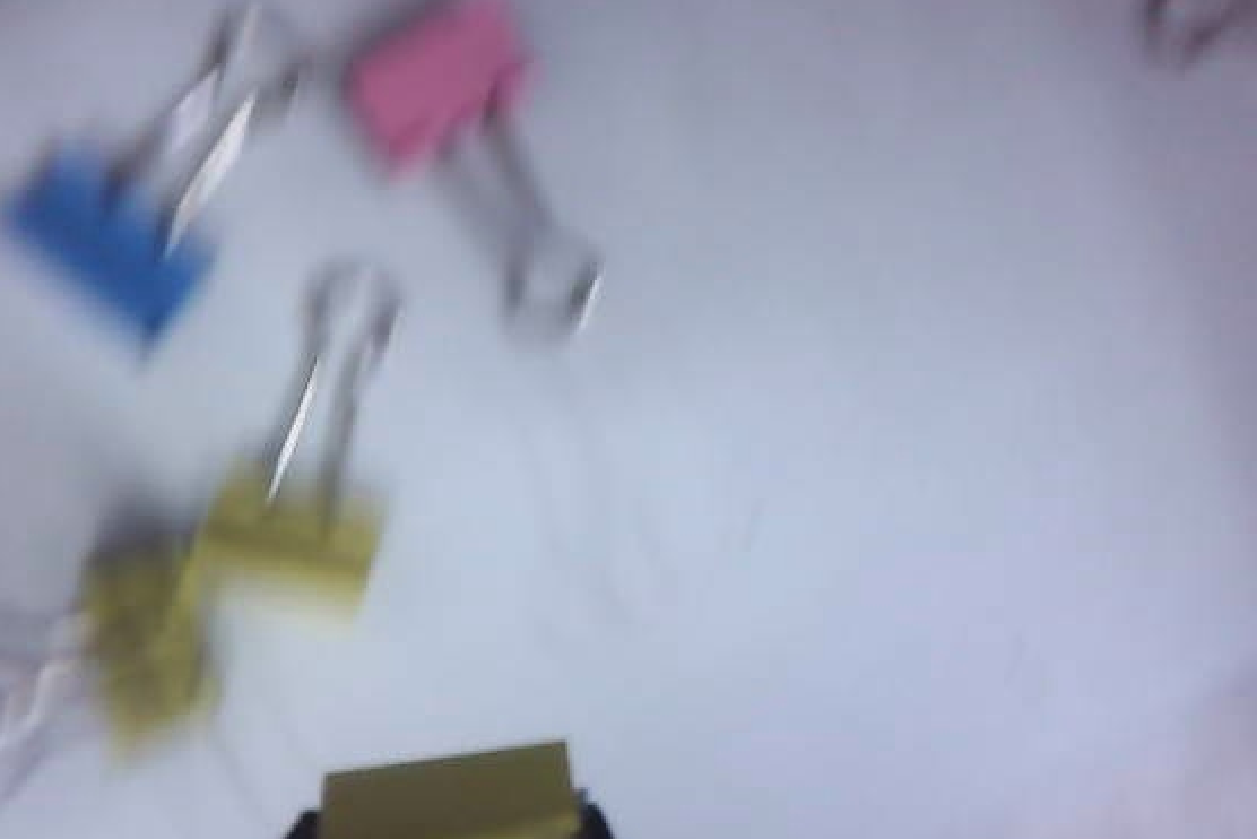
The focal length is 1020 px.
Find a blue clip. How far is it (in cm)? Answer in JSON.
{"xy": [89, 222], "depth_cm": 14.9}
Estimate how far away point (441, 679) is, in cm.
16.5
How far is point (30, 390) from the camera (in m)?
0.15
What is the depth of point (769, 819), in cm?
17.5
